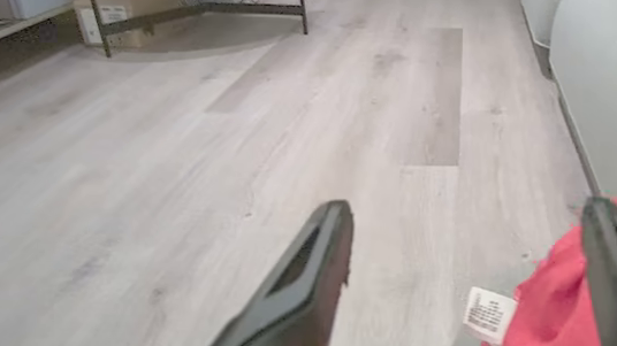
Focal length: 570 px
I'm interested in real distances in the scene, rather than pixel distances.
The estimated distance from the point at <253, 158> to the point at <574, 9> is 3 feet.
Seen from the camera, the point at <146, 247> lies at a depth of 4 feet.
The point at <443, 182> appears at a camera distance of 4 feet.
Between the point at <495, 61> and the point at <574, 9>, the nearer to the camera turns out to be the point at <574, 9>.
The z-distance from the camera to the point at <507, 100> is 5 feet.
From the lens, the point at <155, 144> is about 5 feet away.
The point at <253, 158> sits 5 feet from the camera.
